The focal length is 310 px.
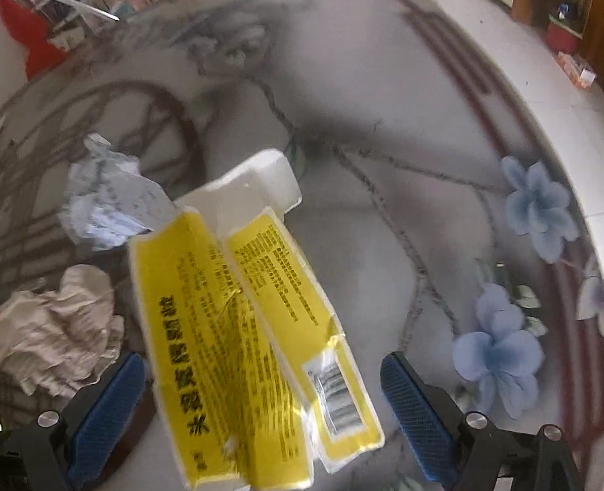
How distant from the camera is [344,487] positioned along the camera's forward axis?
10.6cm

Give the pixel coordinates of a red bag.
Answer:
(29, 15)

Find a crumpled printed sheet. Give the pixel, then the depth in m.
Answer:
(110, 203), 0.135 m

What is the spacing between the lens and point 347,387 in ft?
0.368

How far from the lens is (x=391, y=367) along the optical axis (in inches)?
3.87

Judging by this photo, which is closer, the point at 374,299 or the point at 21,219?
the point at 374,299

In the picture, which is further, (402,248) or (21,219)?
(21,219)

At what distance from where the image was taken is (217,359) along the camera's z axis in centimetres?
9.9

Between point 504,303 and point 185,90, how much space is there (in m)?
0.257

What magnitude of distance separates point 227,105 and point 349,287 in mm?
148

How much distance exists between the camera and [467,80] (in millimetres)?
176

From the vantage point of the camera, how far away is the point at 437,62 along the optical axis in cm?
18.6

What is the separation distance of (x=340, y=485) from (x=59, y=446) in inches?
4.47

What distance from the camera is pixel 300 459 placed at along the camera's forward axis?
0.093m

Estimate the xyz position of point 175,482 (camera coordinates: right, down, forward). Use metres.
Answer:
(-0.062, 0.123, 0.116)

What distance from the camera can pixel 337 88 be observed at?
0.186m

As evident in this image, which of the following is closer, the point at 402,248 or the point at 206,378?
the point at 206,378

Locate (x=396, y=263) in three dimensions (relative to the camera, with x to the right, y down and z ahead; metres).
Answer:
(0.044, 0.008, 0.140)

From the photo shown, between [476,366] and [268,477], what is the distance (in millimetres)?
99
